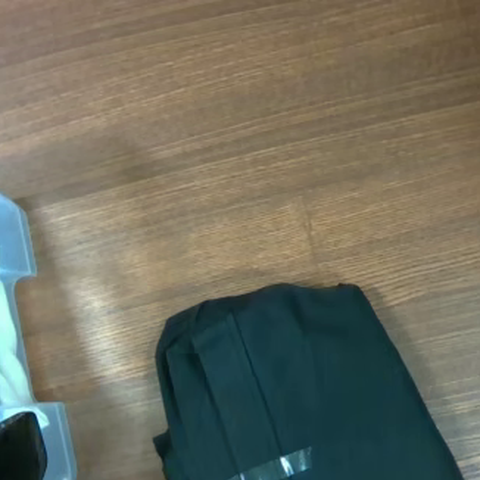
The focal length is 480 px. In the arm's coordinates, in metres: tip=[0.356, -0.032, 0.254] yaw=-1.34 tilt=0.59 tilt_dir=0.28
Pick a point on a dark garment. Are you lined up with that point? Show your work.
Dark garment: pixel (283, 374)
Going straight down, the gripper lands at: (297, 370)
Gap right in the image ≈ -0.009 m
Gap up in the image ≈ -0.003 m
Image right, in the arm's axes = (cos(yaw), sin(yaw)) = (cos(-1.34), sin(-1.34)) = (0.229, -0.973)
Image up, in the arm's axes = (-sin(yaw), cos(yaw)) = (0.973, 0.229)
Move = gap right · image right + gap up · image up = -0.009 · (0.229, -0.973) + (-0.003) · (0.973, 0.229) = (-0.005, 0.008) m
Target = tip + move = (0.356, -0.032) + (-0.005, 0.008) = (0.351, -0.024) m
Distance to move = √((-0.005)² + 0.008²) = 0.009 m
Lined up (within 0.02 m)? 0.009 < 0.02, so yes
